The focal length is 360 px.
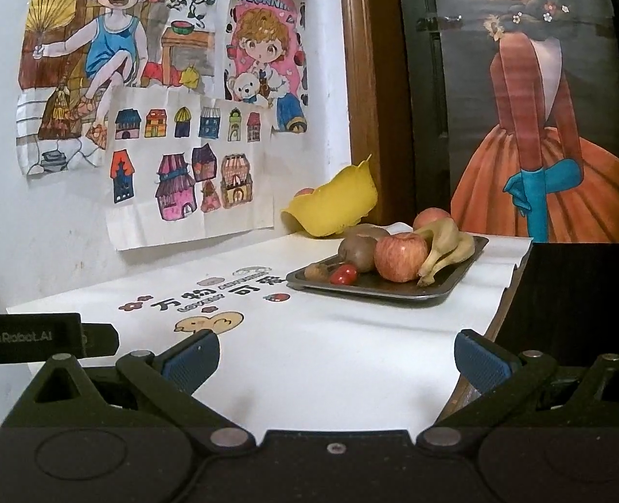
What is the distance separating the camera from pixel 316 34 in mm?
834

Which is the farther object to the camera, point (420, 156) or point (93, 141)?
point (420, 156)

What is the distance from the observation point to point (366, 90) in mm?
825

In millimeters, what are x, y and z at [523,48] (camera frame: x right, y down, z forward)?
(615, -596, 805)

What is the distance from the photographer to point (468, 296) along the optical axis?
36.7 cm

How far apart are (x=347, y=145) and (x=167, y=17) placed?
1.773 feet

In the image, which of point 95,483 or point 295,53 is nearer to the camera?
point 95,483

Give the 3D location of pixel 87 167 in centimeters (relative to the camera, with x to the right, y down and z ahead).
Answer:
(-33.2, -12.2, 45.9)

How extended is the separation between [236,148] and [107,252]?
322mm

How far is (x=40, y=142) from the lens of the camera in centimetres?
38.8

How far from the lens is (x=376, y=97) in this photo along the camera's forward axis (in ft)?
2.705

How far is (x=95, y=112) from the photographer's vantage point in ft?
1.486

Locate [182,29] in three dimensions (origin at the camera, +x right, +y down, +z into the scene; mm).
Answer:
(-238, -399, 542)

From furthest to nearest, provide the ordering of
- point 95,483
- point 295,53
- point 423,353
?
point 295,53 > point 423,353 > point 95,483

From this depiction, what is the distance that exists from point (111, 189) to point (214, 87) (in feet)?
0.908

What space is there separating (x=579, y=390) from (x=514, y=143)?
1037 mm

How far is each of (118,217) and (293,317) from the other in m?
0.341

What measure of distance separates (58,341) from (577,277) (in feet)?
3.951

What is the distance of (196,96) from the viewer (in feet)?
1.934

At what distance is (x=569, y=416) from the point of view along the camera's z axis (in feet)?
0.173

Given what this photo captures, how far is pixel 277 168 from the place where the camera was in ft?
2.572

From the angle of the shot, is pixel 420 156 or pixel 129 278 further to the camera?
pixel 420 156

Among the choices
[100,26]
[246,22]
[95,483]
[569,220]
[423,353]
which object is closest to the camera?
[95,483]
